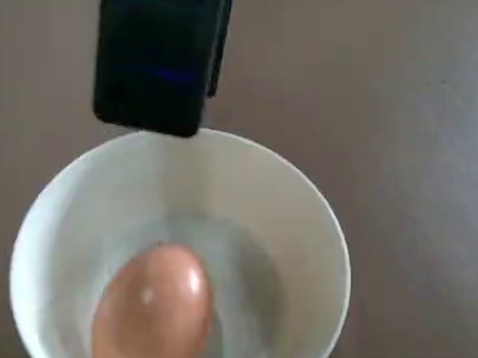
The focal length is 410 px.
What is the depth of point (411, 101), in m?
0.256
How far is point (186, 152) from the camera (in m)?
0.184
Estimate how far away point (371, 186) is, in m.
0.222
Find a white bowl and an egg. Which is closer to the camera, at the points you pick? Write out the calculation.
White bowl: pixel (213, 191), depth ~ 19.2 cm
Egg: pixel (153, 316), depth ~ 14.5 cm
Compare the depths: 14.5 < 19.2
Answer: egg
